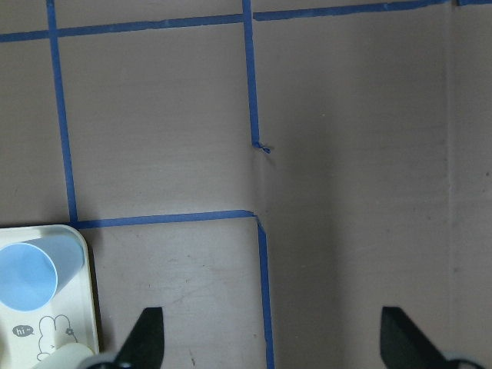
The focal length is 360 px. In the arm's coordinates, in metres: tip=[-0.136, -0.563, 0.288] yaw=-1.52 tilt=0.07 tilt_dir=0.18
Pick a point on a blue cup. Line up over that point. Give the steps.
Blue cup: pixel (28, 277)
Where the gripper would land: (262, 221)
Offset right in the picture ≈ -0.288 m
Offset up in the picture ≈ -0.058 m
Picture right, in the arm's axes = (cos(yaw), sin(yaw)) = (cos(-1.52), sin(-1.52)) = (0.051, -0.999)
Picture up, in the arm's axes = (-sin(yaw), cos(yaw)) = (0.999, 0.051)
Move = offset right × picture right + offset up × picture up = -0.288 × (0.051, -0.999) + (-0.058) × (0.999, 0.051) = (-0.073, 0.285) m
Goal = tip + move = (-0.136, -0.563) + (-0.073, 0.285) = (-0.209, -0.278) m
Distance to move = √((-0.073)² + 0.285²) = 0.294 m
Lined up before moving (within 0.02 m)? 0.294 ≥ 0.02, so no
